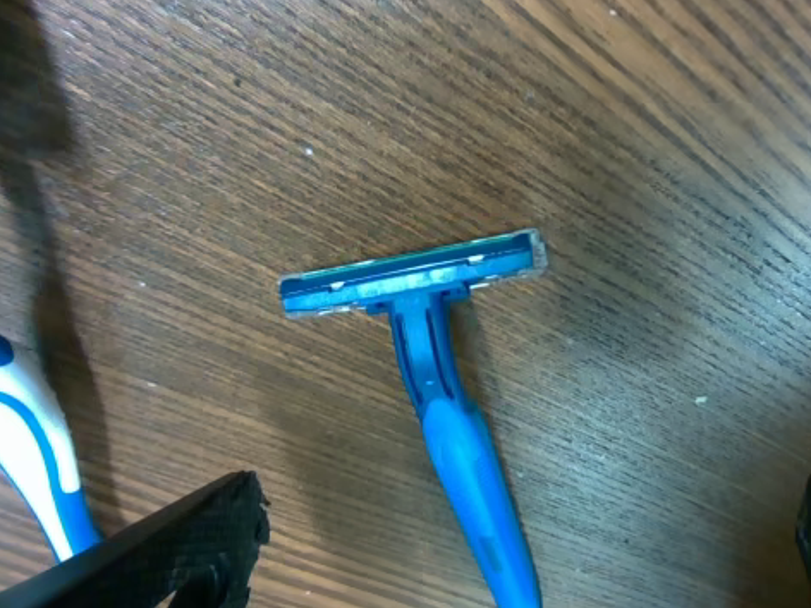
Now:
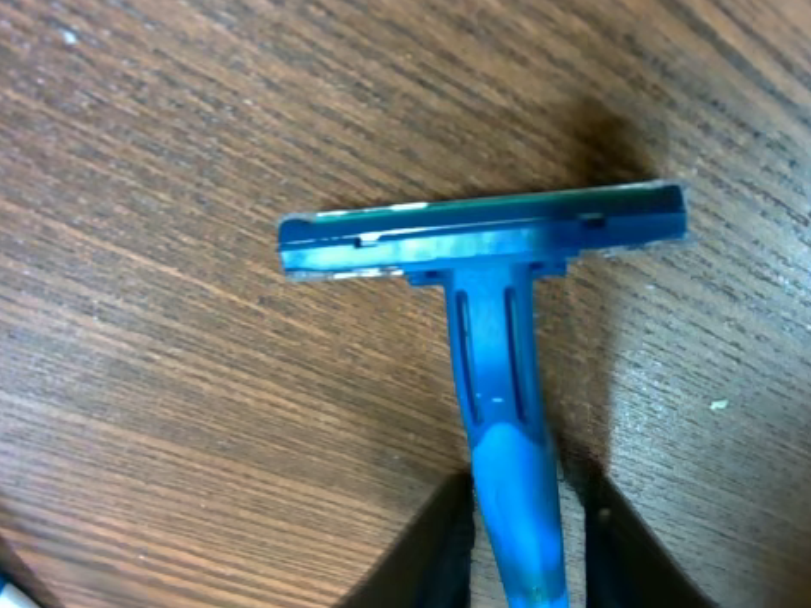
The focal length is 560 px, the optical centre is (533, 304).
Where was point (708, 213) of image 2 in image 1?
[697, 266]
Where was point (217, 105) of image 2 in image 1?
[392, 192]
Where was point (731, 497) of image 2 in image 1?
[708, 474]
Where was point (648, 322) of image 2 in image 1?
[654, 338]
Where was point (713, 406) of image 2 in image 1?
[697, 400]
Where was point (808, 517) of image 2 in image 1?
[765, 491]
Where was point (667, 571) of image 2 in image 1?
on the gripper
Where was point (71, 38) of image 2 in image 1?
[310, 151]
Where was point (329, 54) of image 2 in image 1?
[470, 164]
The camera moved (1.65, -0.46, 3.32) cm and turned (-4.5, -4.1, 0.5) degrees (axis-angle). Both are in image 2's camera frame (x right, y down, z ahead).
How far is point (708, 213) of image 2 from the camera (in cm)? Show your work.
Same point in image 1: (697, 266)
Lens distortion: small
Corrected for the turn = (697, 266) rotated by (4.5, 4.1, -0.5) degrees = (743, 218)
Disparity in x = 743 - 708 = 35 px
Pixels from centre = 743 - 533 = 210 px
Depth = (focal length * move right - pixels from centre * move ahead) / disparity = (560 * 1.65 - 210 * 3.32) / 35 = (924 - 697.2) / 35 = 226.8 / 35 = 6.5 cm
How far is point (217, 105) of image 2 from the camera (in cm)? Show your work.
Same point in image 1: (392, 192)
Lens distortion: small
Corrected for the turn = (392, 192) rotated by (4.5, 4.1, -0.5) degrees = (431, 149)
Disparity in x = 431 - 217 = 214 px
Pixels from centre = 431 - 533 = -102 px
Depth = (focal length * move right - pixels from centre * move ahead) / disparity = (560 * 1.65 - (-102) * 3.32) / 214 = (924 - (-338.64)) / 214 = 1262.64 / 214 = 5.9 cm
